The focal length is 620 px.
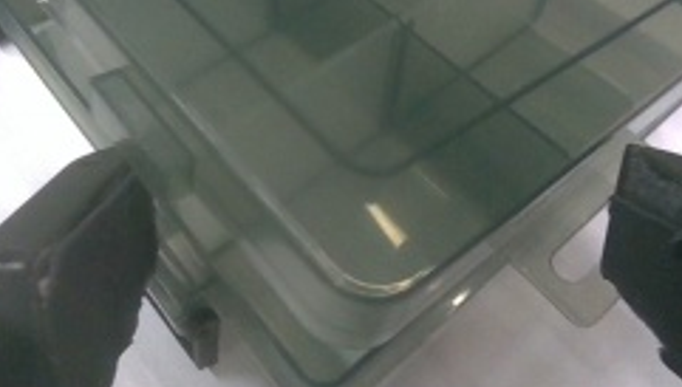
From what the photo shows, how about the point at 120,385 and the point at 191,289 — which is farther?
the point at 120,385

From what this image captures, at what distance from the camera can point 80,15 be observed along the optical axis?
9.6cm

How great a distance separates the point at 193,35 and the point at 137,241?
3.52 inches

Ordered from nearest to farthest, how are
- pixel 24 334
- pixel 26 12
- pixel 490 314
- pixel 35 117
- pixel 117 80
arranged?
pixel 24 334, pixel 117 80, pixel 26 12, pixel 490 314, pixel 35 117

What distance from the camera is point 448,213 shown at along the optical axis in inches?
5.99

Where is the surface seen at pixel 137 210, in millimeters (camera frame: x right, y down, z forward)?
(-28, 2, 85)

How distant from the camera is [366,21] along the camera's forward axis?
0.142 meters

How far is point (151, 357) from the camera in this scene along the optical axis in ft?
0.448

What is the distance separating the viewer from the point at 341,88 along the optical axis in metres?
0.136

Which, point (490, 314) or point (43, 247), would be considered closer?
point (43, 247)

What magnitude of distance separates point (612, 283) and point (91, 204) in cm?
7.5

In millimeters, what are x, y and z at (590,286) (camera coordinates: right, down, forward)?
(39, 15, 100)

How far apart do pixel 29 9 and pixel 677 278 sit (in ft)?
0.392

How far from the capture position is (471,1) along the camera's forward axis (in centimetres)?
14.9

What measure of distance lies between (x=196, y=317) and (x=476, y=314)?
0.073 metres

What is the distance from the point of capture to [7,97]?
0.169 m

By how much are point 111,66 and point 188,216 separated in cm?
2.6

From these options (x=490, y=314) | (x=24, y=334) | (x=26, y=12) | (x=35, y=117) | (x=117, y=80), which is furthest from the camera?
(x=35, y=117)

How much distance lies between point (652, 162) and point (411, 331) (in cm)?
4.5

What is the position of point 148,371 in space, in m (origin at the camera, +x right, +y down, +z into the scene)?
(-0.042, 0.039, 0.135)

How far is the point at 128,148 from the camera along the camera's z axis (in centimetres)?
9.0

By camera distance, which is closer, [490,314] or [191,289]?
[191,289]

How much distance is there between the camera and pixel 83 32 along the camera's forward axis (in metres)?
0.097
